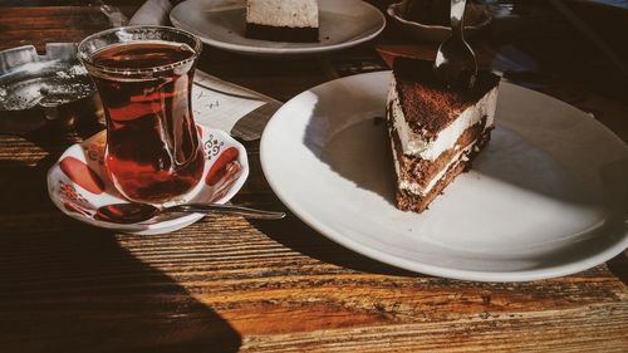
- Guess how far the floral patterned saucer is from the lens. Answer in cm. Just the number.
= 36.4
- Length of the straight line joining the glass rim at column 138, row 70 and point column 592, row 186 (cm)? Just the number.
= 26.9
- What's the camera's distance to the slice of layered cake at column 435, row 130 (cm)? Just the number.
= 42.4
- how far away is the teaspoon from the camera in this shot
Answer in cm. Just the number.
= 34.6
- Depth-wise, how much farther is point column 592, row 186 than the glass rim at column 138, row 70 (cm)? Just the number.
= 7.3
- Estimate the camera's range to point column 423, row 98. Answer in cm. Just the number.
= 44.7
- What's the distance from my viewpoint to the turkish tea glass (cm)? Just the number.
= 36.1
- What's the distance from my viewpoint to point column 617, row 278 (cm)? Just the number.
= 34.7
